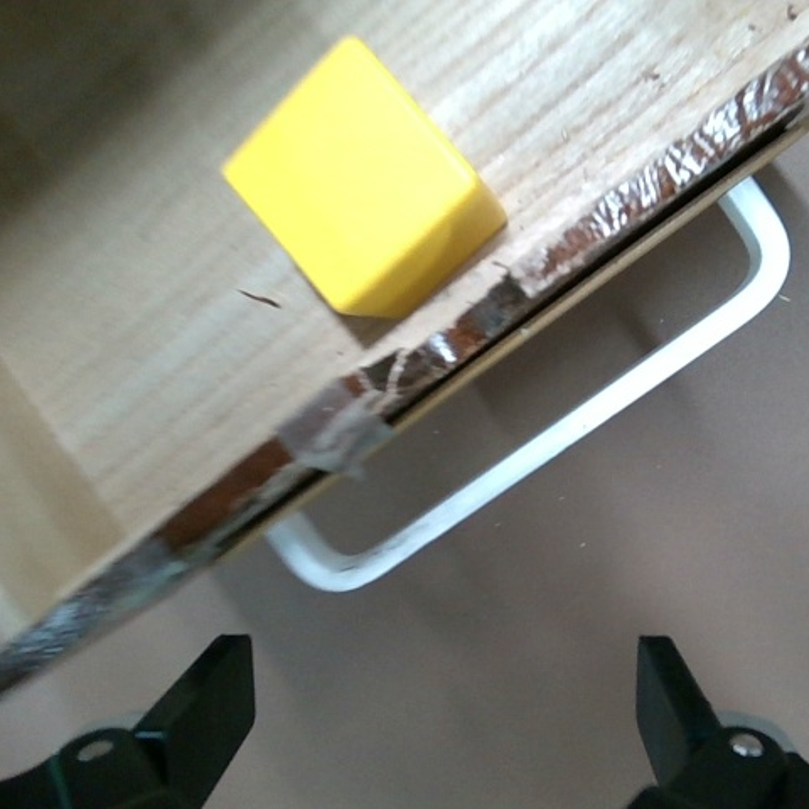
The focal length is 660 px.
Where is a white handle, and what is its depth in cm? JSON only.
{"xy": [332, 572], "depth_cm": 19.5}
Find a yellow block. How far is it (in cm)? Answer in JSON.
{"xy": [351, 176], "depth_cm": 16.2}
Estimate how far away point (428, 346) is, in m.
0.154
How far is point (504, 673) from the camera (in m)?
0.342
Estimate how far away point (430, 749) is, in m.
0.352
